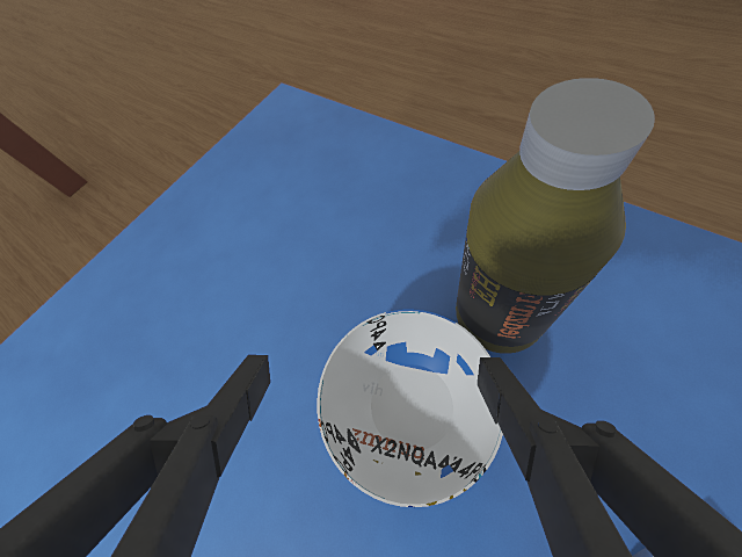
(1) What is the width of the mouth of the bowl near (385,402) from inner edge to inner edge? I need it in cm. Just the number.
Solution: 9
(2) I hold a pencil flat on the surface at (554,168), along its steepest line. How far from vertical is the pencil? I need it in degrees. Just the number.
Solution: 0
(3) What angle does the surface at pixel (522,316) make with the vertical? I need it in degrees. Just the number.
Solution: 0
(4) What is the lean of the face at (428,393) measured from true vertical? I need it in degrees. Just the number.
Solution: 90
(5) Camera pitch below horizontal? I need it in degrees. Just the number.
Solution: 61
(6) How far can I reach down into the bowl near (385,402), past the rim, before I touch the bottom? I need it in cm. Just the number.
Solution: 4
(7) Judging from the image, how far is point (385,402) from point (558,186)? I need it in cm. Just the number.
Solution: 15
